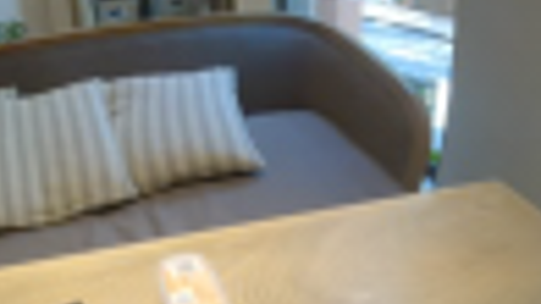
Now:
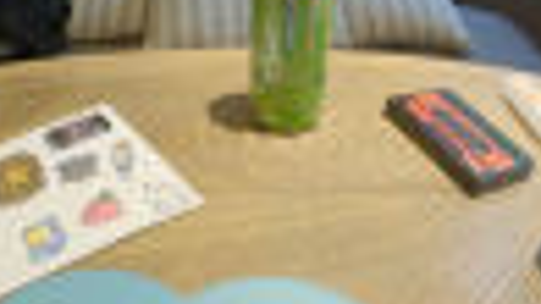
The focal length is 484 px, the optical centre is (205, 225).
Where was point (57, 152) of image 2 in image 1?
out of view
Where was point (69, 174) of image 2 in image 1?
out of view
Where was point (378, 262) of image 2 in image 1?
out of view
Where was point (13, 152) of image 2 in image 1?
out of view
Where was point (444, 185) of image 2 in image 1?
out of view
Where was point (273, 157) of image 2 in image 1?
out of view
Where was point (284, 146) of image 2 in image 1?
out of view
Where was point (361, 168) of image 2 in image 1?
out of view
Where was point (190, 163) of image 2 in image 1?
out of view
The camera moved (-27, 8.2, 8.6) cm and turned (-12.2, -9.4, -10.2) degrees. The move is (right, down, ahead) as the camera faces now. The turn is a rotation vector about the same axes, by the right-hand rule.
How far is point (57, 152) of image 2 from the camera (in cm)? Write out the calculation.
In image 1: out of view, so can't triangulate
Estimated depth ≈ 35.4 cm
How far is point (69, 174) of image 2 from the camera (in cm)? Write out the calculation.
In image 1: out of view, so can't triangulate
Estimated depth ≈ 33.3 cm
